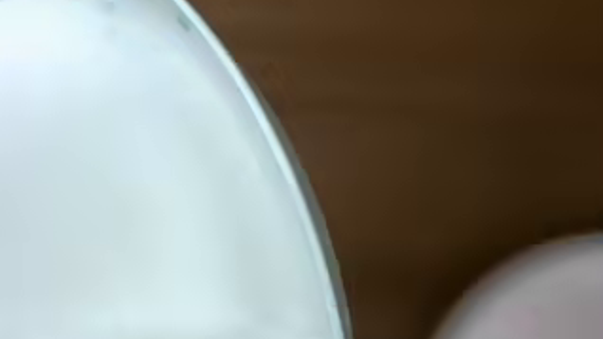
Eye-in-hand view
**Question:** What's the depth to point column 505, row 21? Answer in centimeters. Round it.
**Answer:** 33 cm or so.

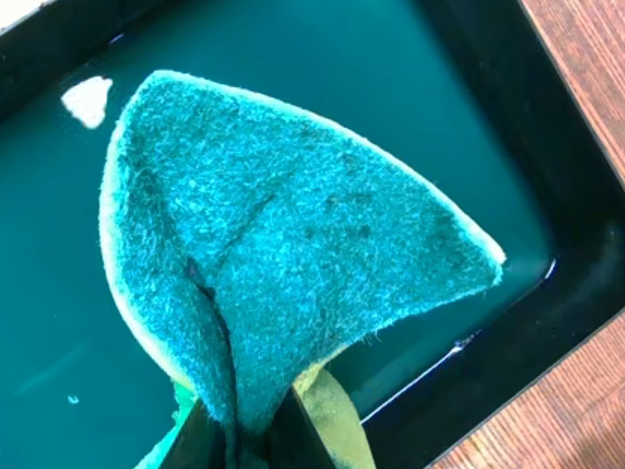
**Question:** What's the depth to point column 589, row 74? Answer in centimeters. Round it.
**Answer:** 23 cm or so.

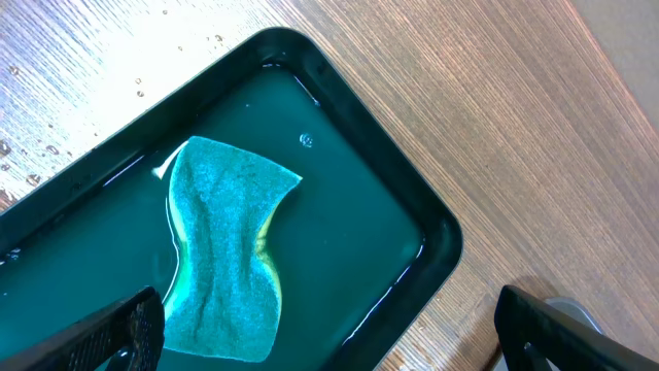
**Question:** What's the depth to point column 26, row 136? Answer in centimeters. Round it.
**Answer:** 18 cm or so.

